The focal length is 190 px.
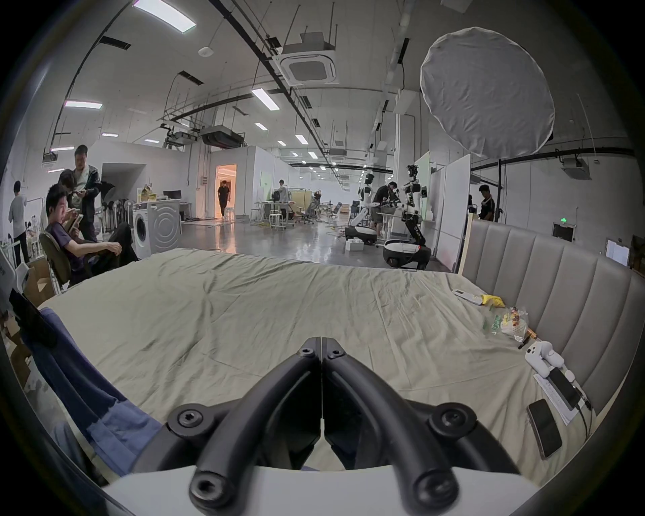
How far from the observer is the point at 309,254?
10.765ft

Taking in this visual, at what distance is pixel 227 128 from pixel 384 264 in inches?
266.04

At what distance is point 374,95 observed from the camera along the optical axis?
4604 millimetres

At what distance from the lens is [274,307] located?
1.872 ft

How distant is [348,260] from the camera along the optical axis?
2987 millimetres

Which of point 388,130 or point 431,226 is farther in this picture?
point 388,130

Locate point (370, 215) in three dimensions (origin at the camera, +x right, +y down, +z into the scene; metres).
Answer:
(1.089, -0.979, 4.202)

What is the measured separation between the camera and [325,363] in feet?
0.273

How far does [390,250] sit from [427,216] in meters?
1.452

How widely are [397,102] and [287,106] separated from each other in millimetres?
3823

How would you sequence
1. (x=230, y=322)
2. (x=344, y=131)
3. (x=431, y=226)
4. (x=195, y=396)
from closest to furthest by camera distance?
(x=195, y=396) → (x=230, y=322) → (x=431, y=226) → (x=344, y=131)

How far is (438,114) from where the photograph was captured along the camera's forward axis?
821 millimetres

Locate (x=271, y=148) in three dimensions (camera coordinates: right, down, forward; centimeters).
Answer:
(-216.7, -465.5, 706.0)

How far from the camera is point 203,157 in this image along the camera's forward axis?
5.871 metres

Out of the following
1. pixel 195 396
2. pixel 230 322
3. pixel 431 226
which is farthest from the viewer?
pixel 431 226

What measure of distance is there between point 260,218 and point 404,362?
700.9cm

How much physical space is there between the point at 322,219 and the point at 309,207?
0.635 metres

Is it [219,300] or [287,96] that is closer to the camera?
[219,300]

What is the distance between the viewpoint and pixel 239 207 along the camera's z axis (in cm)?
673.7

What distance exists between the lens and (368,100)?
492.5cm

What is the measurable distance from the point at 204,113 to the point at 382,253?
25.268 ft

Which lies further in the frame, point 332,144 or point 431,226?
point 332,144

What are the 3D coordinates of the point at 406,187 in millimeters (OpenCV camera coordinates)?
(1222, -1030, 2486)
